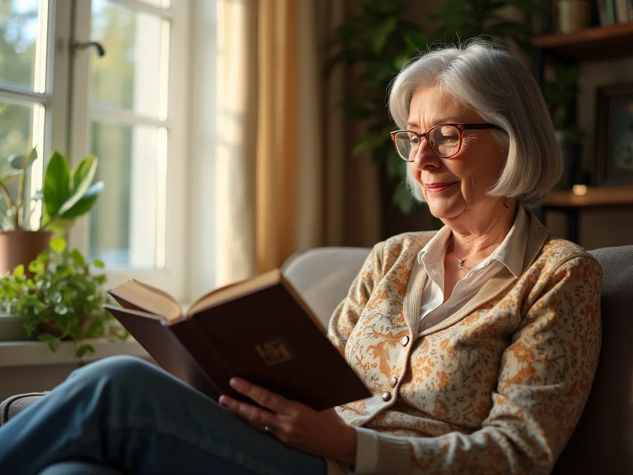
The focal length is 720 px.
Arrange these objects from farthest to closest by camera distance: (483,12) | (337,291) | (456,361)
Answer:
(483,12)
(337,291)
(456,361)

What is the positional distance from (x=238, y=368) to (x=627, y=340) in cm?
70

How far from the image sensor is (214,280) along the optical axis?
263cm

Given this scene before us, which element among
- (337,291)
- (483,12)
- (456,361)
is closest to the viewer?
(456,361)

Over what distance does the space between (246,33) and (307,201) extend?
65cm

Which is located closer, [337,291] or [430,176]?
[430,176]

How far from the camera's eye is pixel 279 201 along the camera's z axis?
8.60 feet

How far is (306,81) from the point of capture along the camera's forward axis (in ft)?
8.99

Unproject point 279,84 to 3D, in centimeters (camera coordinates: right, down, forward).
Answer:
(-13, -55, 261)

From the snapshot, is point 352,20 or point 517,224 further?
point 352,20

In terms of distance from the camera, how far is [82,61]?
2.30 metres

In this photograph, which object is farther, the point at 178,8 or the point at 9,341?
the point at 178,8

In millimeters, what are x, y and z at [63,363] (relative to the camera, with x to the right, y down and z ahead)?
(-673, 337, 1932)

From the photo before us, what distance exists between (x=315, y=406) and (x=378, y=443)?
108mm

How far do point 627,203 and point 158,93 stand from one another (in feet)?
5.59

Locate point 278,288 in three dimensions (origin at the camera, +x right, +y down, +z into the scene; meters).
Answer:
(-0.05, 0.06, 0.89)

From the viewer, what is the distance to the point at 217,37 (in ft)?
8.44

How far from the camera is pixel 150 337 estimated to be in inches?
44.3

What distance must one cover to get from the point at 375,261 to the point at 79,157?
3.90 ft

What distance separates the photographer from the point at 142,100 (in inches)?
103

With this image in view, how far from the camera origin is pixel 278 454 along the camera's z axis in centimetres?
103

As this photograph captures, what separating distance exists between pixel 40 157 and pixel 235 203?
63 cm

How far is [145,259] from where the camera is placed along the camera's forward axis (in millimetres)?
2615
